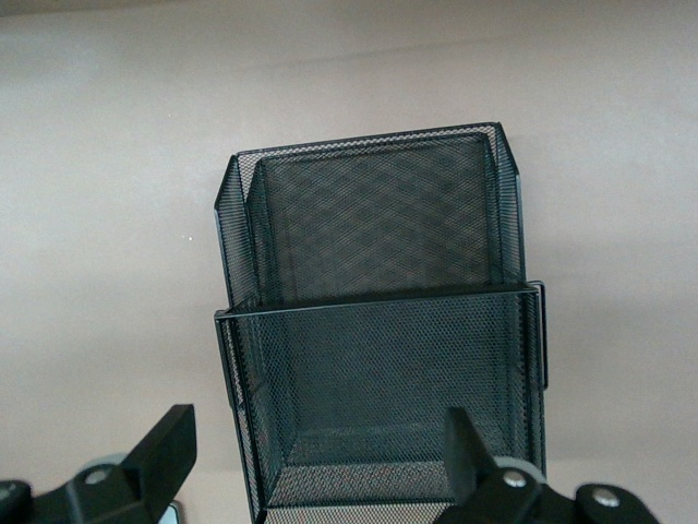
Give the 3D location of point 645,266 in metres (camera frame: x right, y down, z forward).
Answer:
(0.309, 0.003, 0.441)

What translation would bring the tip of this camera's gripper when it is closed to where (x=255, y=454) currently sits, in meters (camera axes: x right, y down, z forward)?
(-0.075, 0.110, 0.210)

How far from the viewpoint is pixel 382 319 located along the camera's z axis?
18.55 inches

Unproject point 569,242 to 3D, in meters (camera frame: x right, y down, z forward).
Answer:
(0.231, -0.022, 0.445)

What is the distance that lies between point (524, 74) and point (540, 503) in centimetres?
42.8

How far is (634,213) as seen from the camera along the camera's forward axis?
434 millimetres

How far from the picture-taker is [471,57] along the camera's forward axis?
0.426 m

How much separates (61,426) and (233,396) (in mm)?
344

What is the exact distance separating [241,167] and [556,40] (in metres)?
0.335

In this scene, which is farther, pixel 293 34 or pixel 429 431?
pixel 429 431

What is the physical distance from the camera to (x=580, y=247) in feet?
1.457

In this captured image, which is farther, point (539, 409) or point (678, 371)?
point (678, 371)

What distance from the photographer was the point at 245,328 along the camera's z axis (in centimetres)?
37.1

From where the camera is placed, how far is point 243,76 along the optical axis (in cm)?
45.0

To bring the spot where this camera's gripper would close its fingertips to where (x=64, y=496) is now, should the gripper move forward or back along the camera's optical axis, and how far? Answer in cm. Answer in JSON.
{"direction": "back", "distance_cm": 6.3}

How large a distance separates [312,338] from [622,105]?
0.404 meters

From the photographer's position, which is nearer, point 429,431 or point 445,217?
point 445,217

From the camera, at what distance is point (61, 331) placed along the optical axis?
0.519m

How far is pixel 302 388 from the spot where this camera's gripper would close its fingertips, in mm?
340

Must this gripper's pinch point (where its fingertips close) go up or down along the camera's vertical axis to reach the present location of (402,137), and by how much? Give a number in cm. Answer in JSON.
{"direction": "up", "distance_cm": 18.0}

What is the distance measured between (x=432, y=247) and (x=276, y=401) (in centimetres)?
23.4

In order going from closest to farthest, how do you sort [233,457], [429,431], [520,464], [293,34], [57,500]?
[57,500] < [520,464] < [293,34] < [429,431] < [233,457]

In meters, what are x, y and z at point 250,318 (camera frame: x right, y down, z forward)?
(-0.089, 0.048, 0.371)

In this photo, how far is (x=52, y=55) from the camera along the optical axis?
466 mm

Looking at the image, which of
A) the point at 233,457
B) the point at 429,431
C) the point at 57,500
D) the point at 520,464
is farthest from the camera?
the point at 233,457

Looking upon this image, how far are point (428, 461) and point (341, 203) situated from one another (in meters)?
0.293

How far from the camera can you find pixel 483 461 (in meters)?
0.116
